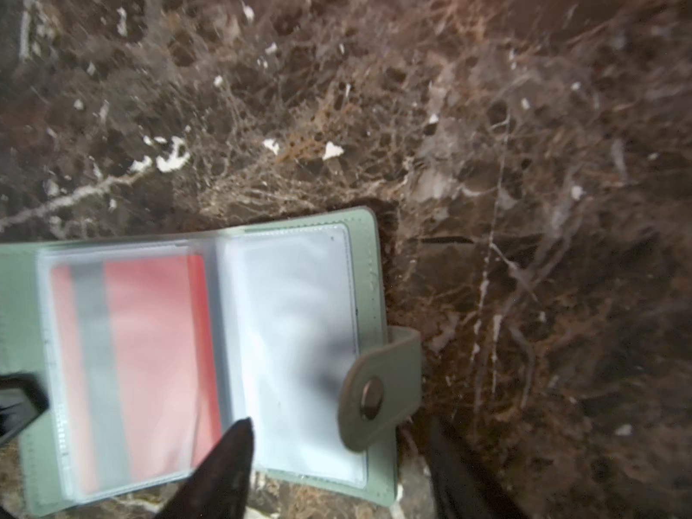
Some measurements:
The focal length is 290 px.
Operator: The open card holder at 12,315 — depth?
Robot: 10.7 cm.
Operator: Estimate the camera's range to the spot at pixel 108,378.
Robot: 11.0 cm.
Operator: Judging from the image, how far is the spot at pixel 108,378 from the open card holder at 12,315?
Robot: 4.2 cm.
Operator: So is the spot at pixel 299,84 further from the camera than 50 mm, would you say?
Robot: Yep.
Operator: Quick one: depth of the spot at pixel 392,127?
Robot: 10.9 cm.
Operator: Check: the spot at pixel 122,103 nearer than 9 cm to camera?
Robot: Nope.
